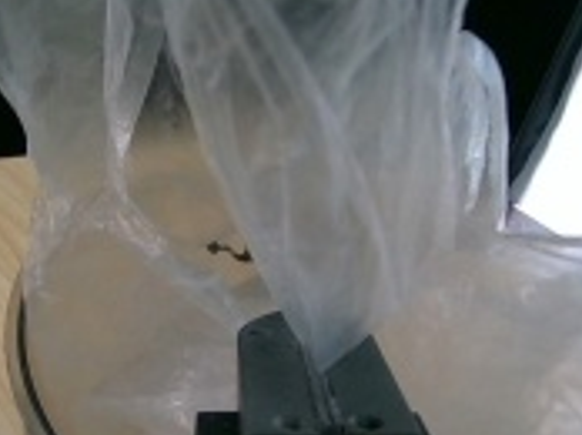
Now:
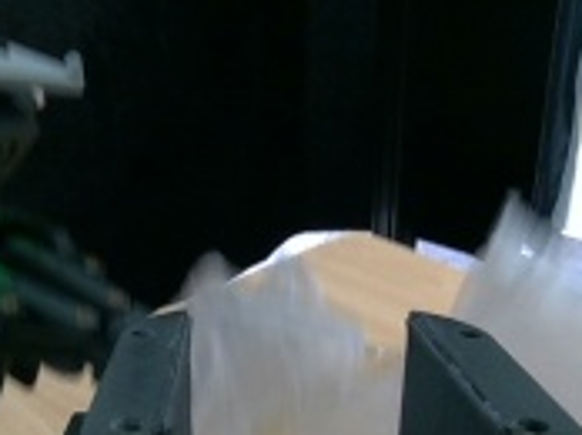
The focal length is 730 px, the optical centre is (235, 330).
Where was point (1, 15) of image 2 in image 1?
out of view
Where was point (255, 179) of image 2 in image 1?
hidden
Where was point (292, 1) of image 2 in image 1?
out of view
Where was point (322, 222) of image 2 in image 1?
hidden
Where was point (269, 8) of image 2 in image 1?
out of view
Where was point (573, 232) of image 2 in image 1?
[525, 208]
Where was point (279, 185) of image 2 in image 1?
hidden
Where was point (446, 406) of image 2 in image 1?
on the gripper
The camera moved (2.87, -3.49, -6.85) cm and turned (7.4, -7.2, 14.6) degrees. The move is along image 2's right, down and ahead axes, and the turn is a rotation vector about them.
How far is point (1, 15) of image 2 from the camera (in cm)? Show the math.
Match in image 1: out of view, so can't triangulate
Depth ≈ 114.0 cm
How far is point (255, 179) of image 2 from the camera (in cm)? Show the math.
Match in image 1: hidden, so can't triangulate
Depth ≈ 160.3 cm
